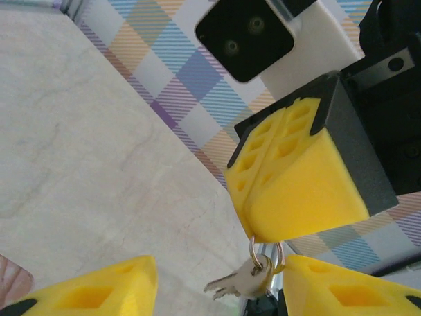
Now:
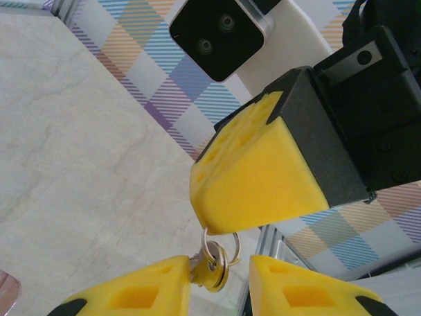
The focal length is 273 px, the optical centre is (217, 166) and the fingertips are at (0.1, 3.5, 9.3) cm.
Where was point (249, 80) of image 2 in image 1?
[272, 83]
